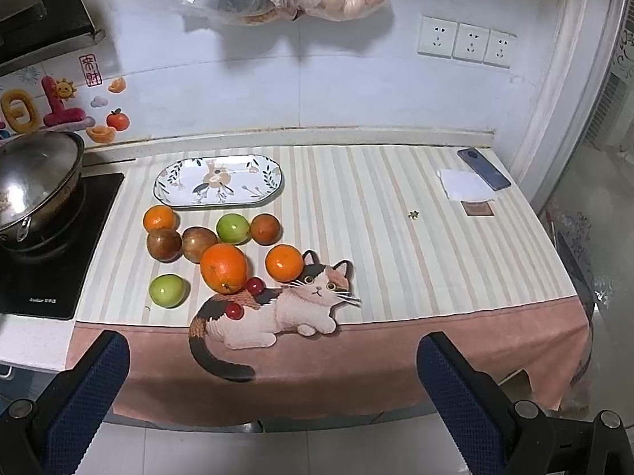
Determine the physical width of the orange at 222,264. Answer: 7.6 centimeters
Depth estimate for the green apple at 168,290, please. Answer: 54.4 centimeters
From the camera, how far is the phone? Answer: 76.5 centimeters
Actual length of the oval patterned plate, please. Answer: 27.9 centimeters
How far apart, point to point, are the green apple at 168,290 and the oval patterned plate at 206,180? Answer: 29.6 centimeters
